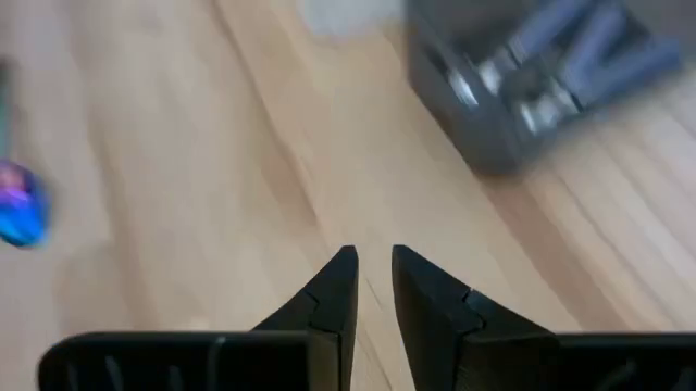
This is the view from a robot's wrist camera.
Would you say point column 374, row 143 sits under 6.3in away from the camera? No
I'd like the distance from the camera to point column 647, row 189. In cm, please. 23.1cm
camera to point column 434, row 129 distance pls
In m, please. 0.260m
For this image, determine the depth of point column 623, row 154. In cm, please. 24.0cm
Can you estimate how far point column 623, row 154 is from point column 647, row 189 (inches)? 1.1in
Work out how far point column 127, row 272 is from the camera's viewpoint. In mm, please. 245mm
